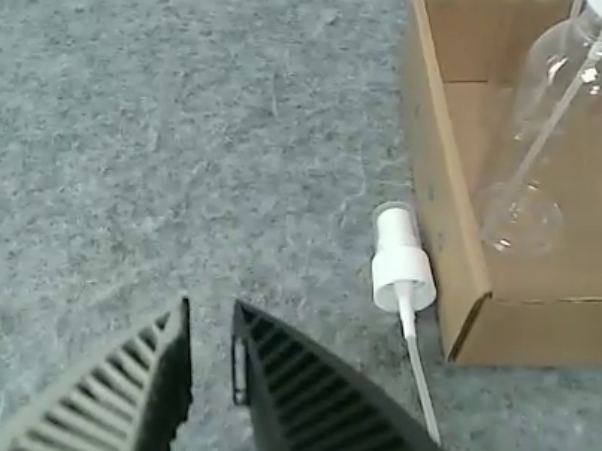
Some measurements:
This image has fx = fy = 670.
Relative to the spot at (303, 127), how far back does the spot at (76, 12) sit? 2.3 inches
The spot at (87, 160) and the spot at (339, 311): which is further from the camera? the spot at (87, 160)
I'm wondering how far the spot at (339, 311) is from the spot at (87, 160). 5.6 inches
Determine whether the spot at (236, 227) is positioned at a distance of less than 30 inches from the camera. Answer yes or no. yes
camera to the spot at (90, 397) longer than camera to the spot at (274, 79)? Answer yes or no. no
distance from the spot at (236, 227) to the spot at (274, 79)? 3.9 inches
